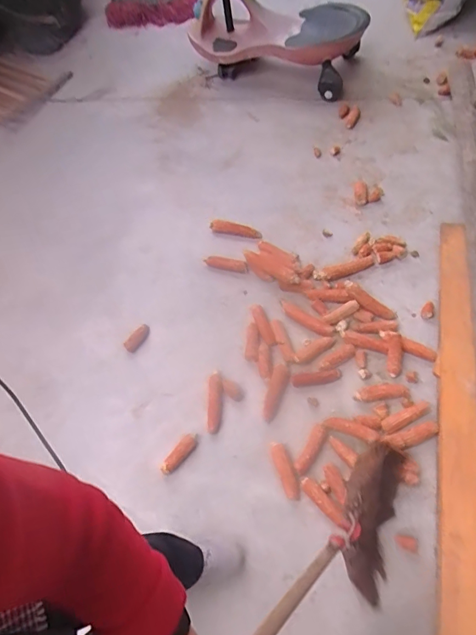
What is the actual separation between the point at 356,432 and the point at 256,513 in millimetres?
324

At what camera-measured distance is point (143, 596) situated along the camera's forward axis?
377 millimetres

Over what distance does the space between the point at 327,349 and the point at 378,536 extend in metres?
0.496

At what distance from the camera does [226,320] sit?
1.416 metres

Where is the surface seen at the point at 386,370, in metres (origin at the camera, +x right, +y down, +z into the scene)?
(0.408, 0.147, 1.207)

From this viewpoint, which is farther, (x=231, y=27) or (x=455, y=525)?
(x=231, y=27)

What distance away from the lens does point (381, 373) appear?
1.213m

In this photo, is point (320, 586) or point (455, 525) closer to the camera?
point (455, 525)

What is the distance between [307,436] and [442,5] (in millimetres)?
2031

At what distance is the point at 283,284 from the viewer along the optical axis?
137.9 centimetres

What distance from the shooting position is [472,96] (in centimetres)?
149.7

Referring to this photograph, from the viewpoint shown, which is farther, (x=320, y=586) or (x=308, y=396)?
(x=308, y=396)

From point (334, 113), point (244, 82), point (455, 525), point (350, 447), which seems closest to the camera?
point (455, 525)

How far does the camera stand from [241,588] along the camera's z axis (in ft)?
3.409

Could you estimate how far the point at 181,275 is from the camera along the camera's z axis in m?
1.506

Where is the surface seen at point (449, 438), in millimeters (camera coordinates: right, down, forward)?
(467, 268, 968)

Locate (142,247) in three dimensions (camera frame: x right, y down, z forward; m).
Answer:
(-0.341, -0.253, 1.574)

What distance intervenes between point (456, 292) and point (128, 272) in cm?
102.8

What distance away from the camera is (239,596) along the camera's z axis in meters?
1.032

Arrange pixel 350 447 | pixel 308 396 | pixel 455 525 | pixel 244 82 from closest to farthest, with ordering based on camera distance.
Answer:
pixel 455 525
pixel 350 447
pixel 308 396
pixel 244 82

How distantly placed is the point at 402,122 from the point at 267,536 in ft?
5.291

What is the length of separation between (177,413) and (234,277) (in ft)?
1.616

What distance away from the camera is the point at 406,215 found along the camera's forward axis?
1.513m
